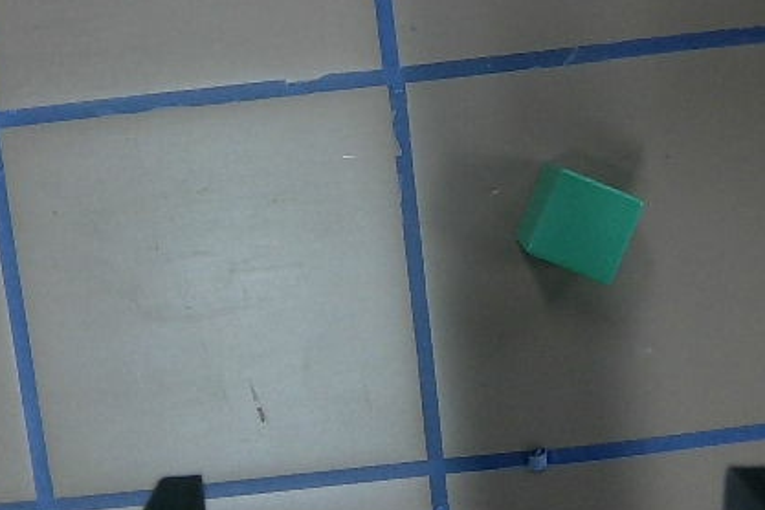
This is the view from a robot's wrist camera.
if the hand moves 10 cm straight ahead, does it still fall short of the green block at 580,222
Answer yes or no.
Yes.
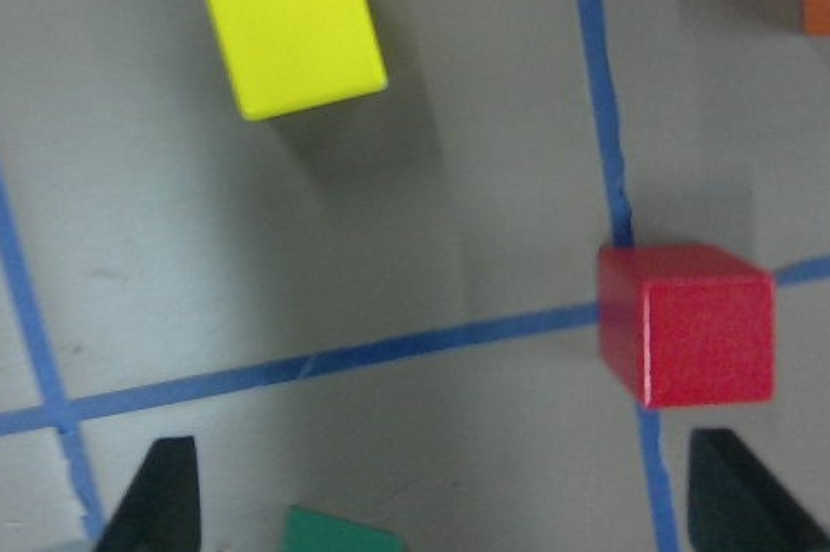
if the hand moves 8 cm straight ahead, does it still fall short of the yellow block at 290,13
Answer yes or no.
Yes.
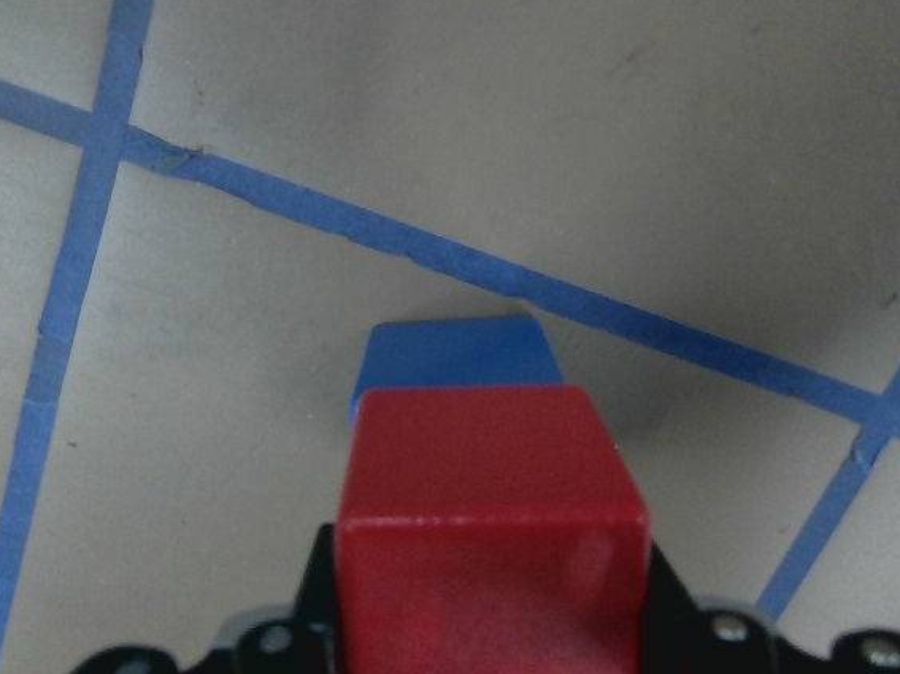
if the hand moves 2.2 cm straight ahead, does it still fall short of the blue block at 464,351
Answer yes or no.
Yes.
